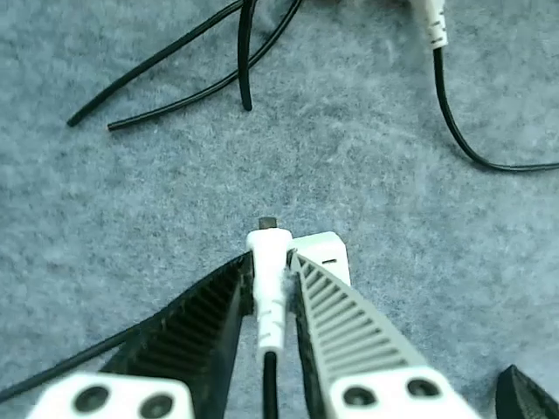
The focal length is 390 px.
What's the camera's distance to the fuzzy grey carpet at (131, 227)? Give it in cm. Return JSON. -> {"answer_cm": 18.3}
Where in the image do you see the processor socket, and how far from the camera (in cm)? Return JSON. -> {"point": null, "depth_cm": null}
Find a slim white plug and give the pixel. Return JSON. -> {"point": [269, 305]}
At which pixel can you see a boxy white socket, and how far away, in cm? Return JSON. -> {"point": [325, 251], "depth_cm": 18.4}
